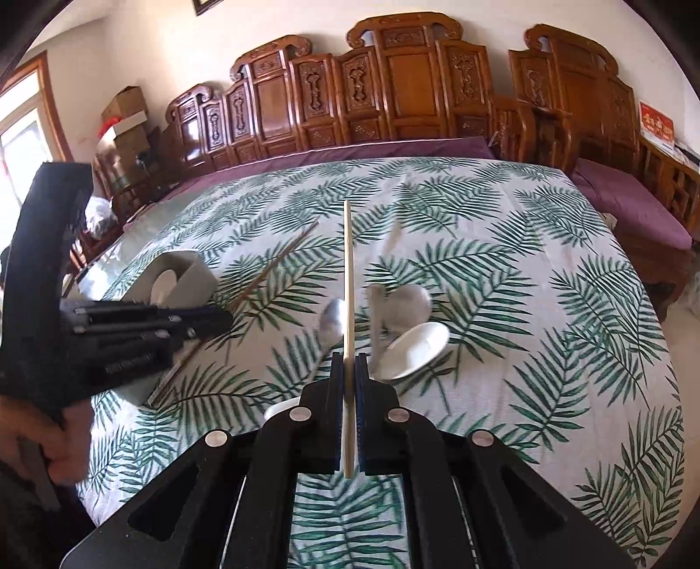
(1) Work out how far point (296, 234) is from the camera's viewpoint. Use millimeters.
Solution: about 375 millimeters
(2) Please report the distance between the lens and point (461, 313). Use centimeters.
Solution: about 22.6 centimeters
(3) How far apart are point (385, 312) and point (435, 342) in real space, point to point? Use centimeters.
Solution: about 6.1 centimeters
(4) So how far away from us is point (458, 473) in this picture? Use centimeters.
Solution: about 6.3 centimeters
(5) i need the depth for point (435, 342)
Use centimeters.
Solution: about 19.1 centimeters
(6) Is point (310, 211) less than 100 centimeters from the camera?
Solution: yes
